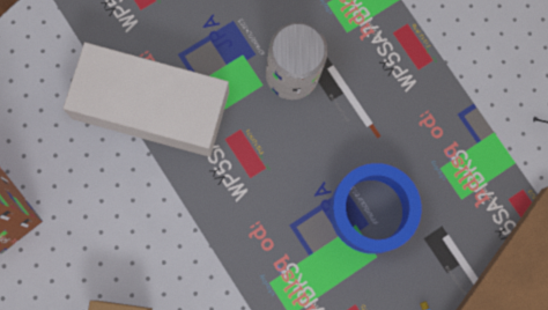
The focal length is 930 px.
farther object (pixel (7, 1) | pixel (74, 81)):
pixel (7, 1)
the can at (295, 60) camera depth:
1041 mm
pixel (38, 89) camera distance:
1148 mm
point-to-point distance the can at (295, 60)–pixel (0, 179):
353 mm
camera range to pixel (155, 106):
1084 mm
